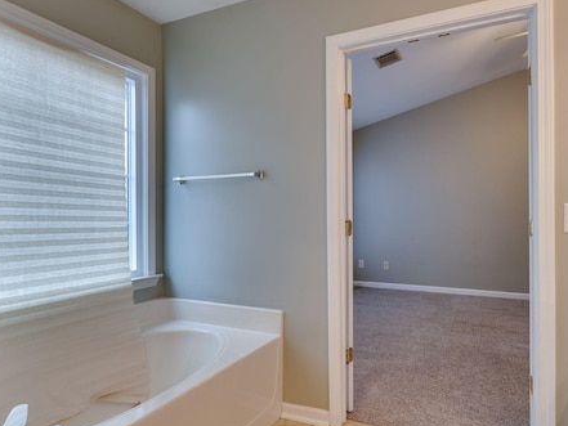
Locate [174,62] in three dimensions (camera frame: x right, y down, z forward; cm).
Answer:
(-71, -100, 235)

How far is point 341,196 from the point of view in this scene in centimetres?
179

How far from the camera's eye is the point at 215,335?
203cm

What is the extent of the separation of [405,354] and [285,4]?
2633mm

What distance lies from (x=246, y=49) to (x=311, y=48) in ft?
1.42

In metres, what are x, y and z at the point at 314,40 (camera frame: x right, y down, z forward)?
(0.18, -0.94, 1.84)

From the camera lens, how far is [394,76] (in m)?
3.44

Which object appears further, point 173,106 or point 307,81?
point 173,106

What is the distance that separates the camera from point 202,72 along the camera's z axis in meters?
2.23

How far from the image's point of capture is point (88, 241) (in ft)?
6.03

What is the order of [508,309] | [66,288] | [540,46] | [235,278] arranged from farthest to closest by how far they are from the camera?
[508,309]
[235,278]
[66,288]
[540,46]

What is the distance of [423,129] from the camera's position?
459 centimetres

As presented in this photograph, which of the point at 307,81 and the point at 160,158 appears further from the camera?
the point at 160,158

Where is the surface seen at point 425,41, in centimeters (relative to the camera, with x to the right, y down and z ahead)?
(121, -146, 279)

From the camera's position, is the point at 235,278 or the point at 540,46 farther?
the point at 235,278

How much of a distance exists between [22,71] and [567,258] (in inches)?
97.7

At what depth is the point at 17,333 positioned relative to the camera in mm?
1557

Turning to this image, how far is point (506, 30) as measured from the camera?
293 centimetres

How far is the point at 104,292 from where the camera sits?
1881 mm

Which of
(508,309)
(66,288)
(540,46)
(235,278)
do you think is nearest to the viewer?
(540,46)

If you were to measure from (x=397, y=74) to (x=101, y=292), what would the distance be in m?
3.17

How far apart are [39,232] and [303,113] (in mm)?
1378

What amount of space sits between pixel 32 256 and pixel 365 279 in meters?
4.32
